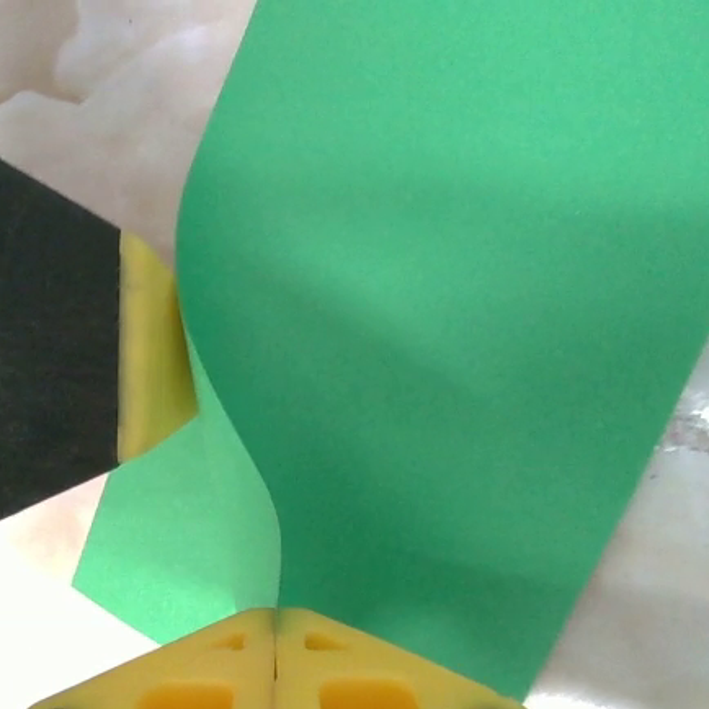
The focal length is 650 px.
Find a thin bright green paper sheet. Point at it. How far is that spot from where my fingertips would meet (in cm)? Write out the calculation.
Where the fingertips would meet: at (279, 641), depth ~ 9.3 cm
Thin bright green paper sheet: at (472, 221), depth ~ 11.5 cm
Forward = object depth - fingertip depth = 11.5 - 9.3 = 2.2 cm
Right of the fingertips ~ 3.5 cm
Down from the fingertips ~ -6.7 cm
Straight-line distance = sqrt(forward**2 + right**2 + down**2) = sqrt(2.2**2 + 3.5**2 + (-6.7)**2) = 7.9 cm
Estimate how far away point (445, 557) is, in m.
0.120
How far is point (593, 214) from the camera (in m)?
0.109
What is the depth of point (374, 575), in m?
0.125
